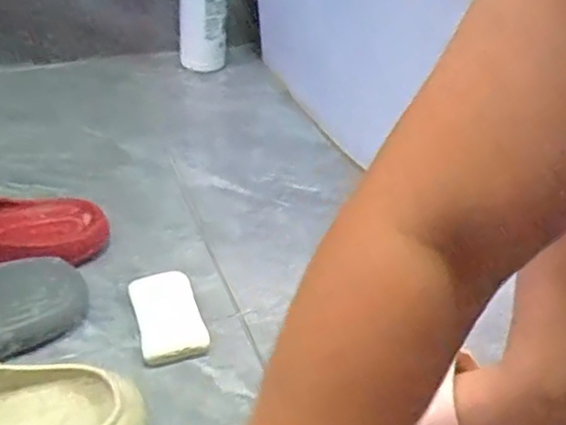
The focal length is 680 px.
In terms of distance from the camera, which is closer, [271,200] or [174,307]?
[174,307]

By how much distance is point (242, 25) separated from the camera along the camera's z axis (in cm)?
113.9

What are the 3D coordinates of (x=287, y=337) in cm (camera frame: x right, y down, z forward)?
(0.2, 5.9, 32.4)

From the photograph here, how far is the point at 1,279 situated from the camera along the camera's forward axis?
2.165 feet

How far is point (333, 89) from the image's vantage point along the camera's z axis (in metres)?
1.35

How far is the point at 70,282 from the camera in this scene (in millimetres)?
671

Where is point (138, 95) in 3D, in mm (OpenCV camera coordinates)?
(-211, -171, 990)

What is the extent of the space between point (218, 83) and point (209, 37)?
74 mm

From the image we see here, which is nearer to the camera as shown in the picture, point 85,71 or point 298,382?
point 298,382

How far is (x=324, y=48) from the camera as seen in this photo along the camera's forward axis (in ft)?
4.26

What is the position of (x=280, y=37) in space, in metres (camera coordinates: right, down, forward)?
(-0.004, -0.314, 1.205)

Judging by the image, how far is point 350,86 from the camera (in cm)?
138.0

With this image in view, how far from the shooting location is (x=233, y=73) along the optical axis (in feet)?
3.75

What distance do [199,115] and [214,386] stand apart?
1.598 feet

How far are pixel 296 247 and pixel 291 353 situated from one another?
45.6cm

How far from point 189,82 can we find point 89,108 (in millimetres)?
158

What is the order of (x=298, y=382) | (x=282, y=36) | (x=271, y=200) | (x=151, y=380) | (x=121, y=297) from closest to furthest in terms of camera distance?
(x=298, y=382)
(x=151, y=380)
(x=121, y=297)
(x=271, y=200)
(x=282, y=36)

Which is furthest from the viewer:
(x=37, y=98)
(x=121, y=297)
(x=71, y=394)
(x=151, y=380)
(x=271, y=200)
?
(x=37, y=98)

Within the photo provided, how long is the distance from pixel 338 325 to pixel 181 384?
331mm

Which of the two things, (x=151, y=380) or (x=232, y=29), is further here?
(x=232, y=29)

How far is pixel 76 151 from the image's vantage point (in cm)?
100.8

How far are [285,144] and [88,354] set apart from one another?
444 millimetres

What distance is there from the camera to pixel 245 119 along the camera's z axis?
1.01 metres
